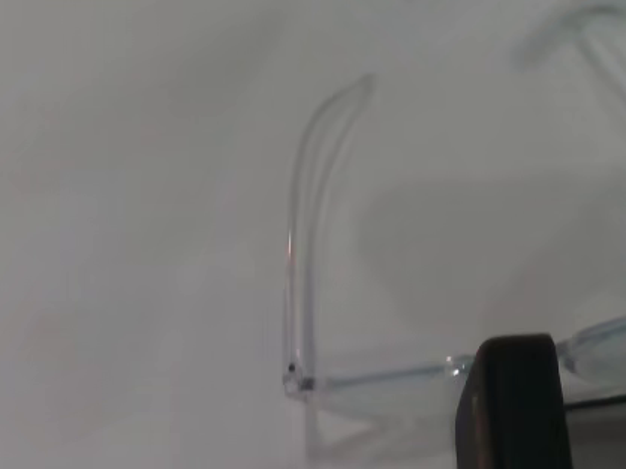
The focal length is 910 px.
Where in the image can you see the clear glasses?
[451,369]

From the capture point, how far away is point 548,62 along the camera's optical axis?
32.8 centimetres

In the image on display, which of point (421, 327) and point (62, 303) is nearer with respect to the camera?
point (421, 327)

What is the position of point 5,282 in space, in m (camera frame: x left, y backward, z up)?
(0.137, -0.410, -0.021)

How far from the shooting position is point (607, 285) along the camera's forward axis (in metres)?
0.285

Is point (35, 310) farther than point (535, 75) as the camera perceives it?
Yes

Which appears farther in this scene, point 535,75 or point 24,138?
point 24,138

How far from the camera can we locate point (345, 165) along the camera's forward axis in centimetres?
35.2

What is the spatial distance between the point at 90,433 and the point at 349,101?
0.165 metres

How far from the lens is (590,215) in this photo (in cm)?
29.7

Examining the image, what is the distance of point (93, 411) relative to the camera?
35.8cm

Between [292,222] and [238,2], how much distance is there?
0.124 m

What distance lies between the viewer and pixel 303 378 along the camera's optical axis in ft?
1.047

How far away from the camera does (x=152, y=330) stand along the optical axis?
36.1 centimetres

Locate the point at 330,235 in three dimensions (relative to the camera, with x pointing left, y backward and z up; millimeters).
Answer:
(-6, -341, -1)

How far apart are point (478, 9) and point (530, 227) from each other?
9.9 cm

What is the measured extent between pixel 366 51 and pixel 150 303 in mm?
134

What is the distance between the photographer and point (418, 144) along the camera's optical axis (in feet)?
1.118
